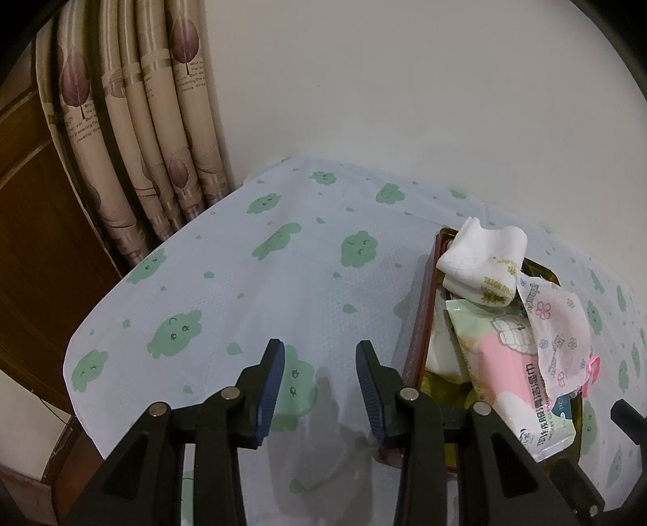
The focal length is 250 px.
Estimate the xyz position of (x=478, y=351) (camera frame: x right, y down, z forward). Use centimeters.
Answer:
(10.4, 4.8, 13.3)

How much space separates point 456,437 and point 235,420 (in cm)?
7.3

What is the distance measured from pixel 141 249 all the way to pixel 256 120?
1.424 ft

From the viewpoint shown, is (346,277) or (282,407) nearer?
(282,407)

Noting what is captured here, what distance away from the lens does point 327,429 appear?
0.502ft

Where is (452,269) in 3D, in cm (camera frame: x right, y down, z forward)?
(9.8, -0.6, 16.5)

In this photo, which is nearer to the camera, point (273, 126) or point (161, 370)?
point (161, 370)

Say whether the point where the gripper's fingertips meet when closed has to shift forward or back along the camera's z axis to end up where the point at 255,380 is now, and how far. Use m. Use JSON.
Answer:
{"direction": "back", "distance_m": 0.045}

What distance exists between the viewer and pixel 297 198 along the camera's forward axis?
1.221 ft

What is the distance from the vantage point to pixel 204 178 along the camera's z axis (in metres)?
0.609

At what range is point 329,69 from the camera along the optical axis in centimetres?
34.7

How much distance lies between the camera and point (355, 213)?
1.133ft

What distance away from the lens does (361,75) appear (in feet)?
1.095

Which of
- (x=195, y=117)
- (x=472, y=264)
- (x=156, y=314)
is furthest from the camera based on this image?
(x=195, y=117)

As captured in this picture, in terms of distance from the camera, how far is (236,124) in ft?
1.746

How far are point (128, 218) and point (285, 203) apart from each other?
41.7 cm

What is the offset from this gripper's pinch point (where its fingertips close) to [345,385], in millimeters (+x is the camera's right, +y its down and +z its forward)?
(20, 48, 48)

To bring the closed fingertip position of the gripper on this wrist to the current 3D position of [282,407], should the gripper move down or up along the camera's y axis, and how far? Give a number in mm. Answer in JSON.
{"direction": "down", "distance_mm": 60}

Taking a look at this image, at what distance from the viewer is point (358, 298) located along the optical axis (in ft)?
0.799

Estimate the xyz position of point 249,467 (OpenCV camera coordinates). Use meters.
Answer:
(-0.048, 0.130, 0.128)

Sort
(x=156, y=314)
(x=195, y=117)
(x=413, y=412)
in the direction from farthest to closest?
(x=195, y=117) > (x=156, y=314) > (x=413, y=412)

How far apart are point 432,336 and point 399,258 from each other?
12.9 centimetres

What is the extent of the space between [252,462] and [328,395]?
0.077m

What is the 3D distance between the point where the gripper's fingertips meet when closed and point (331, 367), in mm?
71

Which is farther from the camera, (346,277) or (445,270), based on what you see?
(346,277)

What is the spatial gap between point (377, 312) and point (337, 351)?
58 mm

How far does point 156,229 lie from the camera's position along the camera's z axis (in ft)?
1.784
